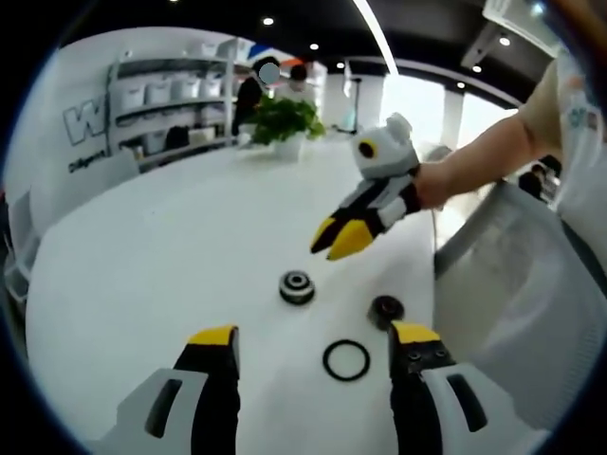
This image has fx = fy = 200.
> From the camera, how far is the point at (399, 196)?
19.7 centimetres
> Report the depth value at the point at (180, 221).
36.3 centimetres
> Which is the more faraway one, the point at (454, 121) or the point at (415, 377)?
The point at (454, 121)
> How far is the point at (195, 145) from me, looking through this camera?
184.4 centimetres
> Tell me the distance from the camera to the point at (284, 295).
22.0 centimetres
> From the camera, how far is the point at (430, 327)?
19.3 centimetres
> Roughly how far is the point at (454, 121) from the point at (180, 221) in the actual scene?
562.9 centimetres
